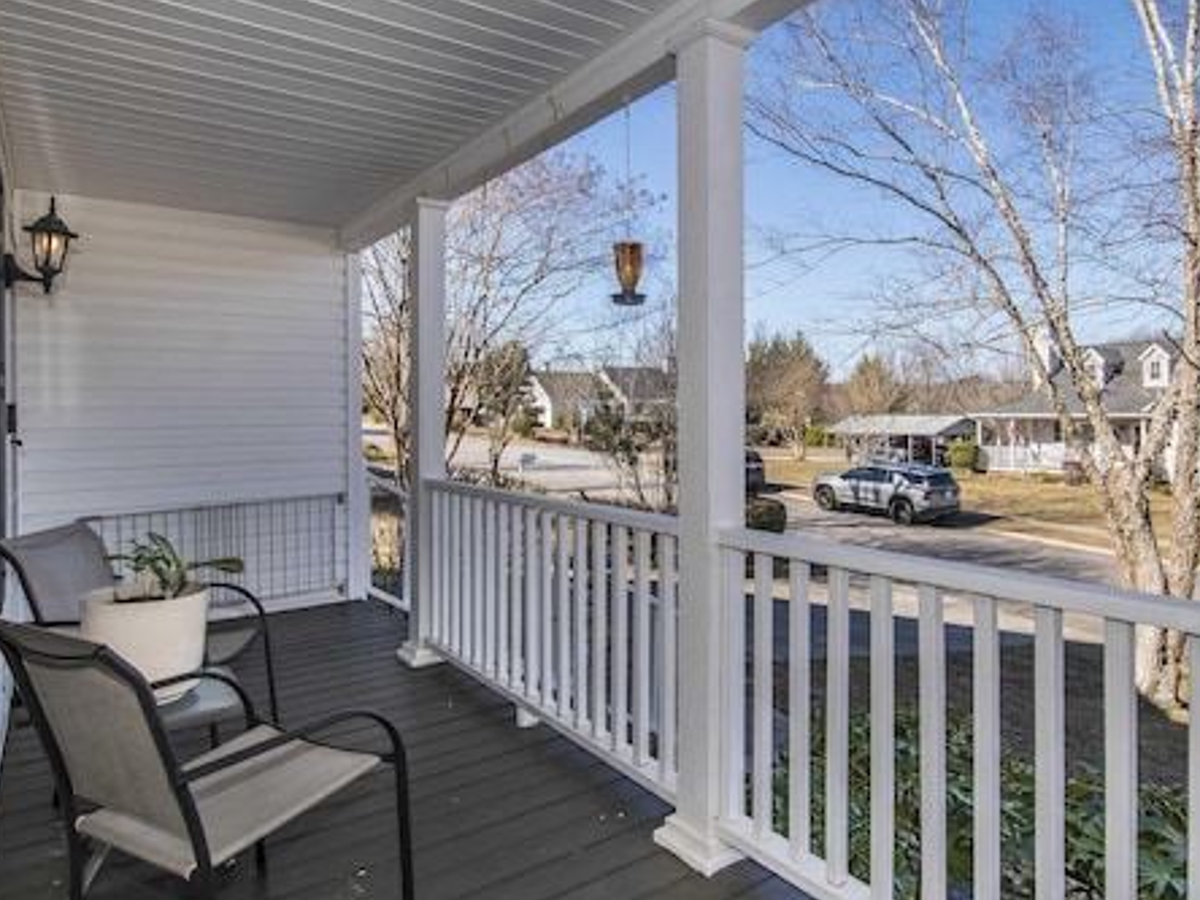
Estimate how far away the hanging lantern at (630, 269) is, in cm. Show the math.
Opposite edges: (628, 240), (628, 306)
Physical size ≈ 25.6 cm
Size in pixels = 306 - 240 = 66 px
Focal length ≈ 810 px
Distance from the camera = focal length * physical size / size in pixels = 810 * 25.6 / 66 = 314.2 cm
